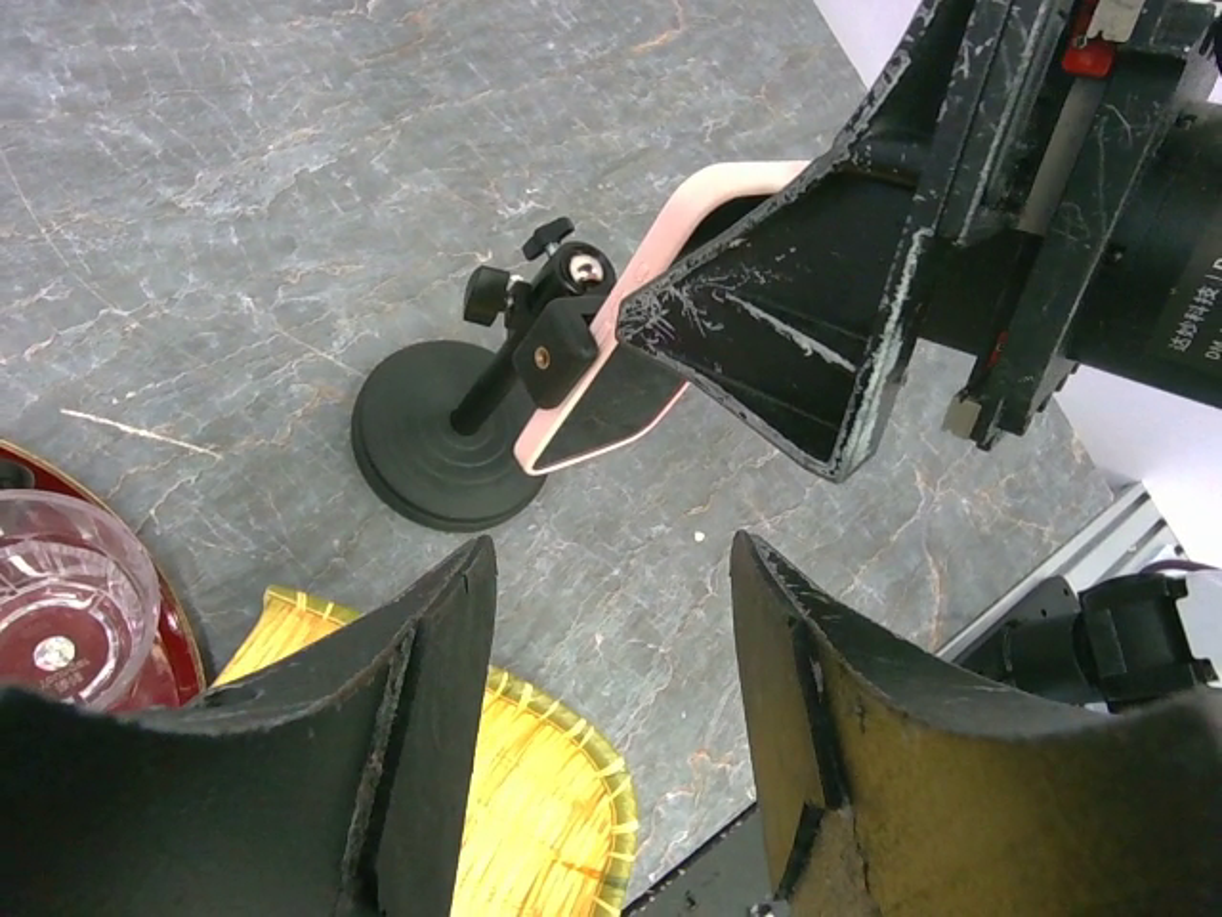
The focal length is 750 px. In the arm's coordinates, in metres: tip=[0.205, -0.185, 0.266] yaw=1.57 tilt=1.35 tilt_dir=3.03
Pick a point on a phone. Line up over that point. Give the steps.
Phone: at (625, 392)
Going straight down, the gripper lands at: (385, 707)
Error right in the picture ≈ 0.046 m
Error up in the picture ≈ 0.096 m
Picture right, in the arm's axes = (cos(yaw), sin(yaw)) = (cos(1.57), sin(1.57)) = (0.001, 1.000)
Picture up, in the arm's axes = (-sin(yaw), cos(yaw)) = (-1.000, 0.001)
Move = error right * picture right + error up * picture up = 0.046 * (0.001, 1.000) + 0.096 * (-1.000, 0.001) = (-0.096, 0.046) m
Goal = tip + move = (0.205, -0.185) + (-0.096, 0.046) = (0.109, -0.139) m
Distance to move = sqrt((-0.096)^2 + 0.046^2) = 0.106 m
Lined up to begin with (within 0.02 m)? 0.106 >= 0.02, so no
